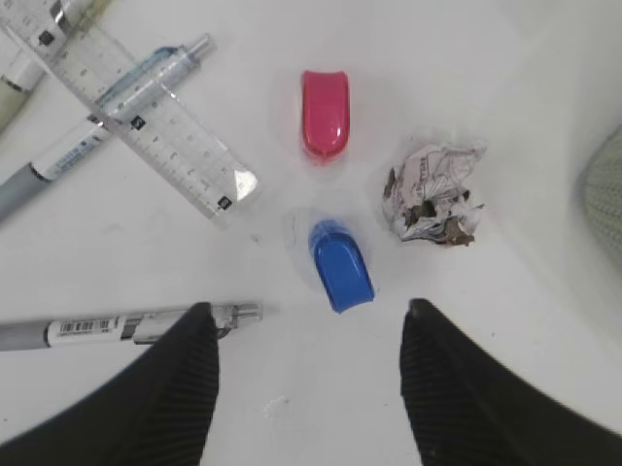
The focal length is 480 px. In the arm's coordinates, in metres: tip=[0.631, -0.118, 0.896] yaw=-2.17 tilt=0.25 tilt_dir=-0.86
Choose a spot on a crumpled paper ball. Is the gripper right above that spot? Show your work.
Crumpled paper ball: at (432, 191)
Where the gripper would land: (289, 228)
Offset right in the picture ≈ 0.057 m
Offset up in the picture ≈ 0.022 m
Picture right, in the arm's axes = (cos(yaw), sin(yaw)) = (cos(-2.17), sin(-2.17)) = (-0.564, -0.826)
Picture up, in the arm's axes = (-sin(yaw), cos(yaw)) = (0.826, -0.564)
Move = offset right × picture right + offset up × picture up = 0.057 × (-0.564, -0.826) + 0.022 × (0.826, -0.564) = (-0.014, -0.059) m
New position = tip + move = (0.631, -0.118) + (-0.014, -0.059) = (0.617, -0.177) m
Distance to move = √((-0.014)² + (-0.059)²) = 0.061 m
Lined up (within 0.02 m)? 0.061 ≥ 0.02, so no
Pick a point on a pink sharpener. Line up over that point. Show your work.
Pink sharpener: at (324, 113)
Where the gripper would land: (289, 228)
Offset right in the picture ≈ 0.013 m
Offset up in the picture ≈ 0.052 m
Picture right, in the arm's axes = (cos(yaw), sin(yaw)) = (cos(-2.17), sin(-2.17)) = (-0.564, -0.826)
Picture up, in the arm's axes = (-sin(yaw), cos(yaw)) = (0.826, -0.564)
Move = offset right × picture right + offset up × picture up = 0.013 × (-0.564, -0.826) + 0.052 × (0.826, -0.564) = (0.036, -0.040) m
New position = tip + move = (0.631, -0.118) + (0.036, -0.040) = (0.667, -0.158) m
Distance to move = √(0.036² + (-0.040)²) = 0.054 m
Lined up before the move (within 0.02 m)? 0.054 ≥ 0.02, so no
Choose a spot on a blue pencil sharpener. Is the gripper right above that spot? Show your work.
Blue pencil sharpener: at (340, 266)
Where the gripper would land: (289, 228)
Offset right in the picture ≈ 0.019 m
Offset up in the picture ≈ -0.008 m
Picture right, in the arm's axes = (cos(yaw), sin(yaw)) = (cos(-2.17), sin(-2.17)) = (-0.564, -0.826)
Picture up, in the arm's axes = (-sin(yaw), cos(yaw)) = (0.826, -0.564)
Move = offset right × picture right + offset up × picture up = 0.019 × (-0.564, -0.826) + (-0.008) × (0.826, -0.564) = (-0.017, -0.011) m
New position = tip + move = (0.631, -0.118) + (-0.017, -0.011) = (0.614, -0.129) m
Distance to move = √((-0.017)² + (-0.011)²) = 0.02025 m
Lined up (within 0.02 m)? 0.02025 ≥ 0.02, so no
